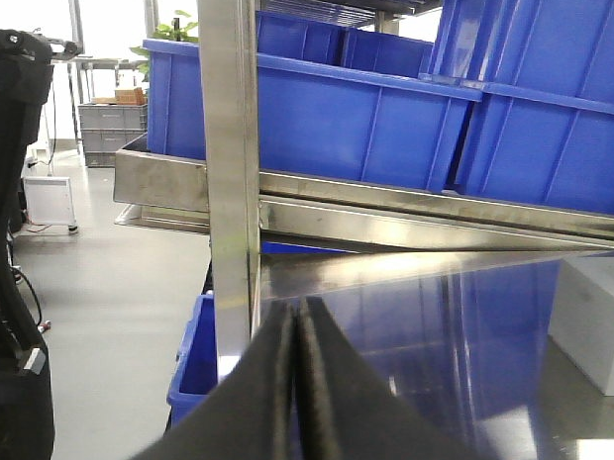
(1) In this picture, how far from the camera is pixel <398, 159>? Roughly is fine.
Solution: 719mm
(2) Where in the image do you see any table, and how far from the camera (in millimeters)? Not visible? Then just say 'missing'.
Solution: <415, 335>, 453mm
